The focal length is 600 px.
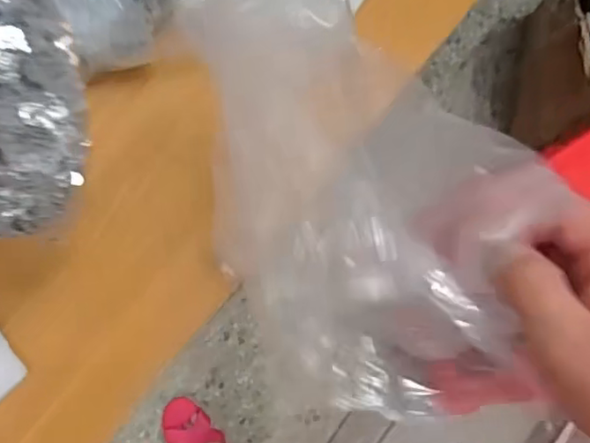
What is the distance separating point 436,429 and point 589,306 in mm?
1123

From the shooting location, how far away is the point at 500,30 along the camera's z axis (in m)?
1.63

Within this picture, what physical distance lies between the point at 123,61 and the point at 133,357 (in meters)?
0.29

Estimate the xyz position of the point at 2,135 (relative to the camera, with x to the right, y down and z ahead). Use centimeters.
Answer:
(-14.3, -4.2, 27.9)

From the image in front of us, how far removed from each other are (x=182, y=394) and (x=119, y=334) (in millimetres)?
738

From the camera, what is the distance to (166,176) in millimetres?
599

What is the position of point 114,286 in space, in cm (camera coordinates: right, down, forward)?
(-18.4, 6.6, 58.0)

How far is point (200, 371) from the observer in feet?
4.18

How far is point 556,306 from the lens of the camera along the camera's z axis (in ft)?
0.94

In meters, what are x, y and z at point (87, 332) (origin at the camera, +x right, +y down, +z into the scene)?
(-0.211, 0.112, 0.569)

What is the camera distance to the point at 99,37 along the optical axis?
557 mm

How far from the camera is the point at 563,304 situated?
28.8 cm

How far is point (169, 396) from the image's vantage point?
1253 millimetres

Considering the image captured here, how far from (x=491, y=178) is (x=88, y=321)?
1.336 ft

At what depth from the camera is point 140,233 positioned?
589mm

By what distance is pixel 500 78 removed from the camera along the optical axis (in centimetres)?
162.7
